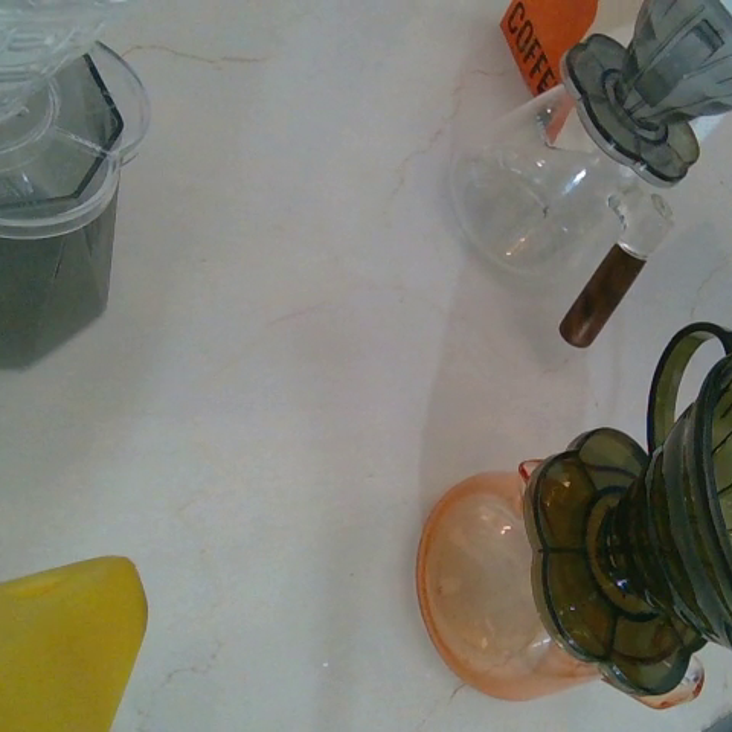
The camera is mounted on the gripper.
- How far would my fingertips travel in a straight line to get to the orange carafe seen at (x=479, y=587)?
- 20.9 cm away.
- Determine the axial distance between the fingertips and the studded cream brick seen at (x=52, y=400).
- I can't spot any studded cream brick.
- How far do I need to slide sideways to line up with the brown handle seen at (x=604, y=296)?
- Close to 9.2 cm right.
